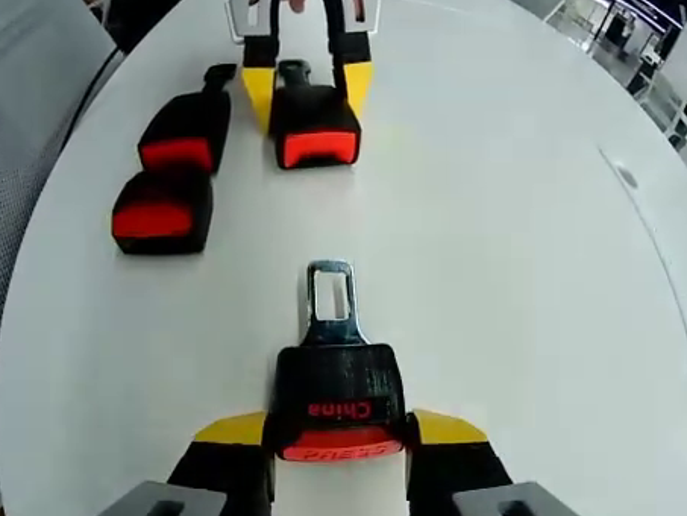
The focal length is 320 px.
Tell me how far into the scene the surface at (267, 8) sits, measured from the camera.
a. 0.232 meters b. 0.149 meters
b
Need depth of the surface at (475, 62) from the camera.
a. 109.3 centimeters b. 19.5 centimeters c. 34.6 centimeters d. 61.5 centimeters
c
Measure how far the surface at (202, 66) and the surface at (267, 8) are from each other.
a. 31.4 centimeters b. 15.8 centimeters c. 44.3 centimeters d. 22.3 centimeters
b
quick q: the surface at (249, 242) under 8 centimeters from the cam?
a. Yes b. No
b
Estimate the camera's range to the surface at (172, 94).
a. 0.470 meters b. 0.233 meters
b
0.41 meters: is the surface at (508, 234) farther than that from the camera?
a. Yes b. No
b
